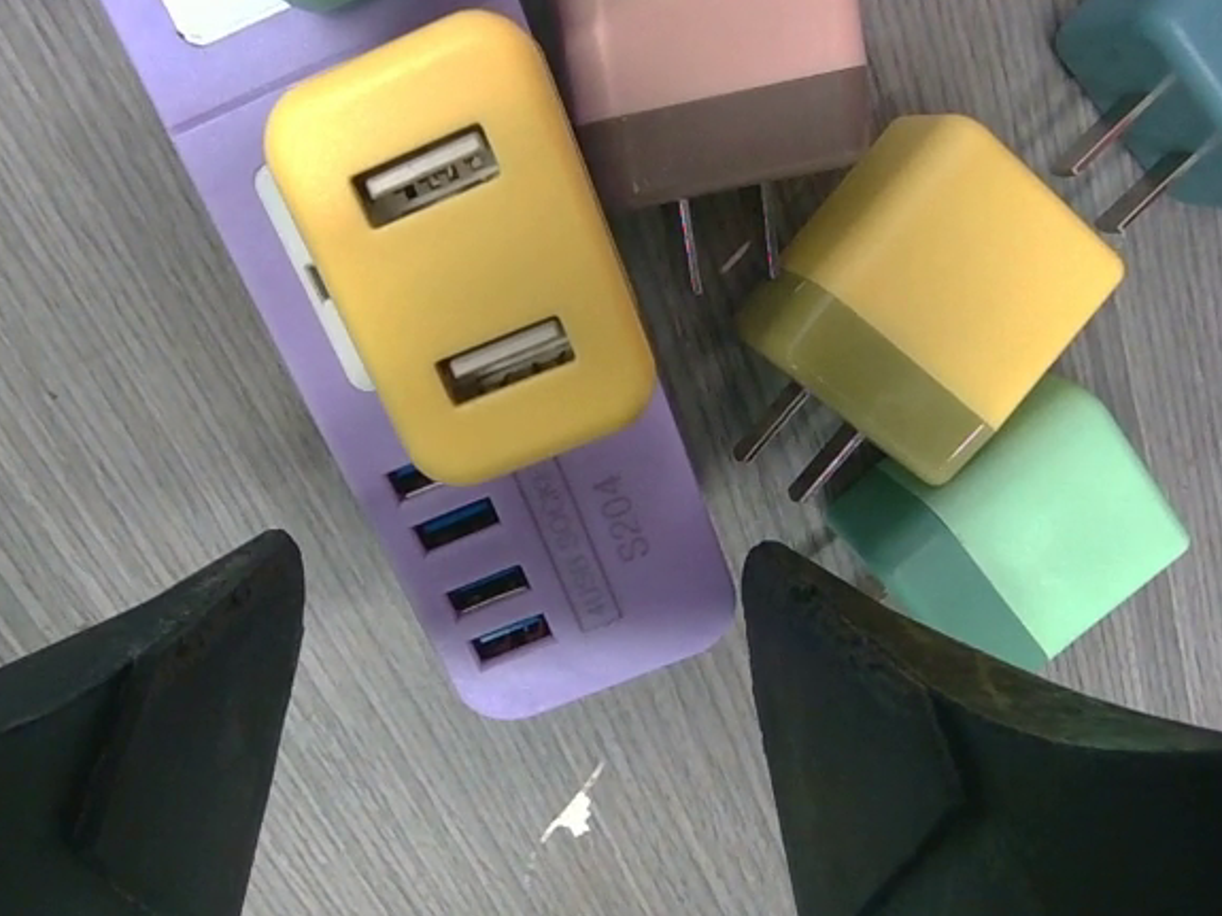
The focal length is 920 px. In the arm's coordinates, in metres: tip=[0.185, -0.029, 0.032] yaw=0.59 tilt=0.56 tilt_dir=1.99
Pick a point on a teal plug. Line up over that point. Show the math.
Teal plug: at (1006, 553)
Going straight down, the gripper lands at: (517, 564)
Error right in the picture ≈ 0.080 m
Error up in the picture ≈ 0.002 m
Picture right, in the arm's axes = (cos(yaw), sin(yaw)) = (cos(0.59), sin(0.59)) = (0.831, 0.556)
Picture up, in the arm's axes = (-sin(yaw), cos(yaw)) = (-0.556, 0.831)
Move = error right · picture right + error up · picture up = 0.080 · (0.831, 0.556) + 0.002 · (-0.556, 0.831) = (0.065, 0.046) m
Target = tip + move = (0.185, -0.029) + (0.065, 0.046) = (0.250, 0.017) m
Distance to move = √(0.065² + 0.046²) = 0.080 m
Lined up before moving (within 0.02 m)? 0.080 ≥ 0.02, so no
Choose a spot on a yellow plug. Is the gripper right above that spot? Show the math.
Yellow plug: at (423, 160)
Going straight down, the gripper lands at: (517, 564)
Error right in the picture ≈ -0.013 m
Error up in the picture ≈ 0.063 m
Picture right, in the arm's axes = (cos(yaw), sin(yaw)) = (cos(0.59), sin(0.59)) = (0.831, 0.556)
Picture up, in the arm's axes = (-sin(yaw), cos(yaw)) = (-0.556, 0.831)
Move = error right · picture right + error up · picture up = -0.013 · (0.831, 0.556) + 0.063 · (-0.556, 0.831) = (-0.046, 0.045) m
Target = tip + move = (0.185, -0.029) + (-0.046, 0.045) = (0.139, 0.016) m
Distance to move = √((-0.046)² + 0.045²) = 0.064 m
Lined up (within 0.02 m)? 0.064 ≥ 0.02, so no
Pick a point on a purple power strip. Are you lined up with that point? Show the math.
Purple power strip: at (623, 606)
Going straight down, the gripper lands at: (517, 564)
Error right in the picture ≈ 0.016 m
Error up in the picture ≈ -0.005 m
Picture right, in the arm's axes = (cos(yaw), sin(yaw)) = (cos(0.59), sin(0.59)) = (0.831, 0.556)
Picture up, in the arm's axes = (-sin(yaw), cos(yaw)) = (-0.556, 0.831)
Move = error right · picture right + error up · picture up = 0.016 · (0.831, 0.556) + (-0.005) · (-0.556, 0.831) = (0.016, 0.005) m
Target = tip + move = (0.185, -0.029) + (0.016, 0.005) = (0.201, -0.024) m
Distance to move = √(0.016² + 0.005²) = 0.017 m
Lined up (within 0.02 m)? 0.017 < 0.02, so yes
